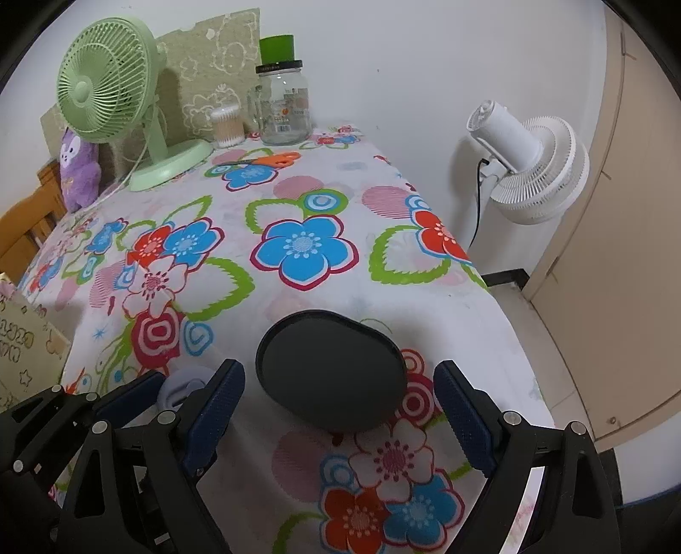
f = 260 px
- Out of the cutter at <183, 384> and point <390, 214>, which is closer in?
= cutter at <183, 384>
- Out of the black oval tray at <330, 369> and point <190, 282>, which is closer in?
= black oval tray at <330, 369>
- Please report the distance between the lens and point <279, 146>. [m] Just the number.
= 0.366
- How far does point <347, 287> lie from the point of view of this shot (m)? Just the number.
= 0.172
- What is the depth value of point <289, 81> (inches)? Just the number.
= 11.4
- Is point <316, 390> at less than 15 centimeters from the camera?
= yes
